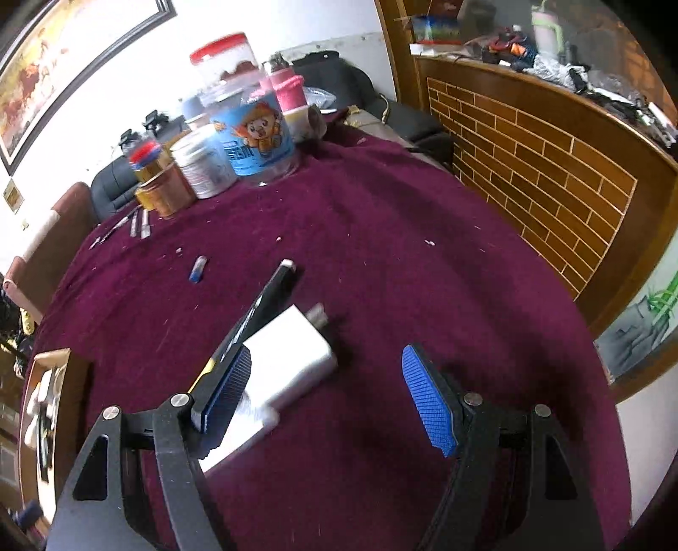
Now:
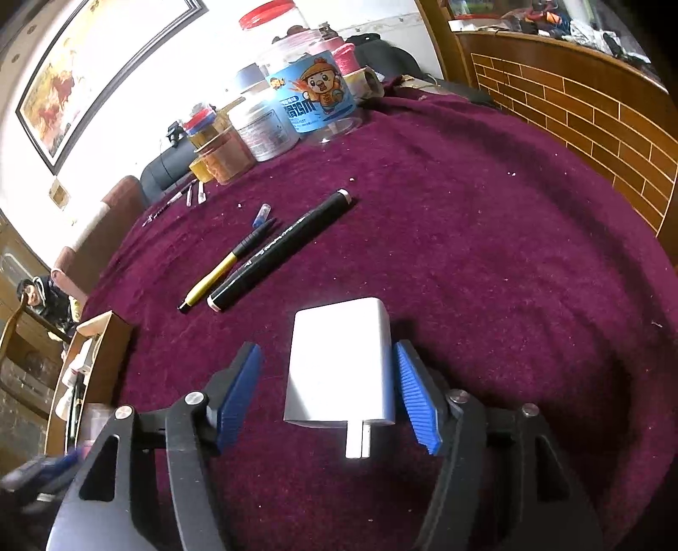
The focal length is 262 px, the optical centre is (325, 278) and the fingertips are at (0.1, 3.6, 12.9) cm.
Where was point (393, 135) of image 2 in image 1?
[323, 189]
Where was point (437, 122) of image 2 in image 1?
[368, 177]
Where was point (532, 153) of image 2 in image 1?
[454, 225]
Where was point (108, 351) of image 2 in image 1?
[69, 387]
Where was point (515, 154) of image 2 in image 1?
[437, 223]
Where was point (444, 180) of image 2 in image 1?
[362, 248]
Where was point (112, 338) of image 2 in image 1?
[72, 375]
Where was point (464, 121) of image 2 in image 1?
[394, 180]
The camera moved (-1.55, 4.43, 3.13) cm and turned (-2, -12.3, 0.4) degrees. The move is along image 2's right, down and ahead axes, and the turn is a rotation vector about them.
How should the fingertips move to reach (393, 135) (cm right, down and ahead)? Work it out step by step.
Match in image 1: (323, 189)
Lens distortion: too large to triangulate
Depth by eye: about 26.0 cm
Right of the camera: about 7.7 cm
Down from the camera: about -16.3 cm
From the fingertips = (right, down, depth) - fingertips = (7.7, -16.3, 26.0) - (0.1, 3.6, 12.9) = (7.6, -19.9, 13.1) cm
If I closed now, would that point be between the fingertips? no
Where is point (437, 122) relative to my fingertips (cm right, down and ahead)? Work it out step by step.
Match in image 1: (368, 177)
Lens distortion: too large to triangulate
Depth by eye: about 22.8 cm
Right of the camera: about 12.1 cm
Down from the camera: about -16.8 cm
From the fingertips = (right, down, depth) - fingertips = (12.1, -16.8, 22.8) - (0.1, 3.6, 12.9) = (12.0, -20.4, 9.9) cm
If I closed now, would that point be between the fingertips? no
